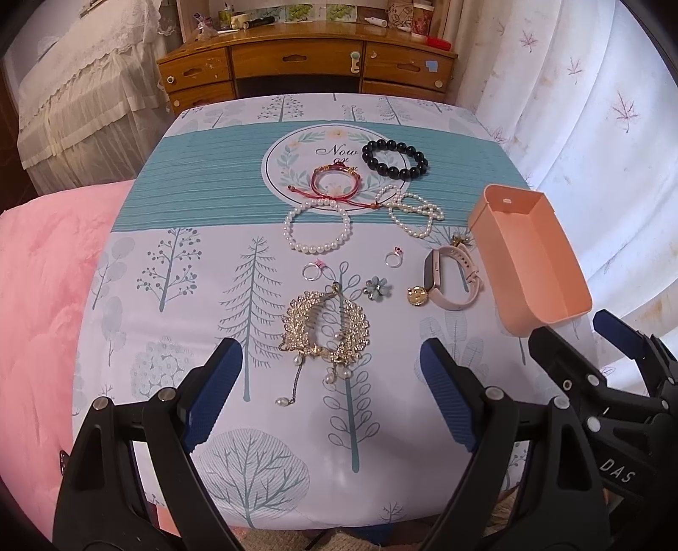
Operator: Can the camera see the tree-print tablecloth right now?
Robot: yes
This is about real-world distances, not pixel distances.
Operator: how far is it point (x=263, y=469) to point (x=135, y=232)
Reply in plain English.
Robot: 28.1cm
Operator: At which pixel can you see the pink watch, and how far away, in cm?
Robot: (x=451, y=277), 22.5cm
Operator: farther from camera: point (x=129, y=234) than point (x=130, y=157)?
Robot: no
